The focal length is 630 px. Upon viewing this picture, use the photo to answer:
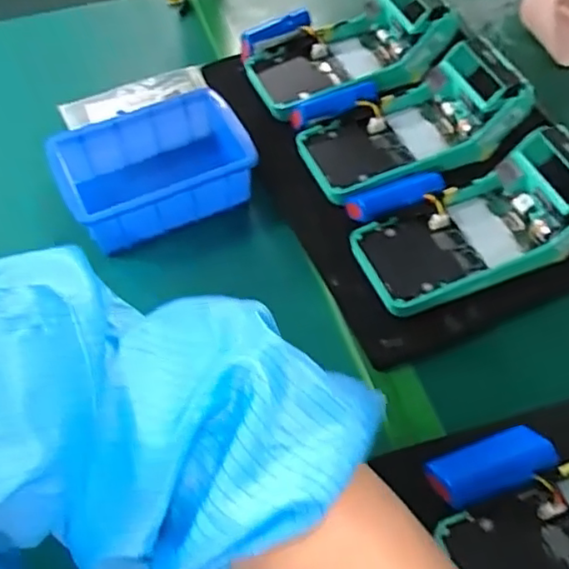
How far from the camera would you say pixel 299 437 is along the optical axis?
23.2cm

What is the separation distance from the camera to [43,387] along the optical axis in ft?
0.71

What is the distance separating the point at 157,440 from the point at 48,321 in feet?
0.19

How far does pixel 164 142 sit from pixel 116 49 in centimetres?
18.6

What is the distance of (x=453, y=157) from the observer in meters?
0.50

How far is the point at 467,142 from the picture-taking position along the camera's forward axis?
1.623 ft

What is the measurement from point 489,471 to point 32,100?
57.3 cm

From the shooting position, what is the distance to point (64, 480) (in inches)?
8.37

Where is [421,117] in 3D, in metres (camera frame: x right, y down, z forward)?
(0.113, -0.137, 0.531)

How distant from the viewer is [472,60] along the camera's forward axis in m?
0.52

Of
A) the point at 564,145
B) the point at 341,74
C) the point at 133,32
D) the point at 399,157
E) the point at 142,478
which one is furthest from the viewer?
the point at 133,32

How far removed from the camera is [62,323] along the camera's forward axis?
232 mm

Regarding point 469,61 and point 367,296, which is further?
point 469,61

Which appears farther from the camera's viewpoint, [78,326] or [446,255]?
[446,255]

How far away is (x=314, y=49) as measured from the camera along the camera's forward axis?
1.825 ft

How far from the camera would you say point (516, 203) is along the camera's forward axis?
18.09 inches

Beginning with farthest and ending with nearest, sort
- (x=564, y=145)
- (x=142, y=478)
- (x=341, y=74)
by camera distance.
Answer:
(x=341, y=74) > (x=564, y=145) > (x=142, y=478)

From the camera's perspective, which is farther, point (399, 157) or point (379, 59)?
point (379, 59)

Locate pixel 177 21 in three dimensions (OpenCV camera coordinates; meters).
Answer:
(-0.106, -0.260, 0.641)

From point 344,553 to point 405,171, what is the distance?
322mm

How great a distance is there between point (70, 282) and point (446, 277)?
0.27 m

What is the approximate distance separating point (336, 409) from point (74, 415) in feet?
0.31

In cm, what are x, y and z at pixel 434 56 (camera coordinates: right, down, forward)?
(12.5, -19.0, 53.9)
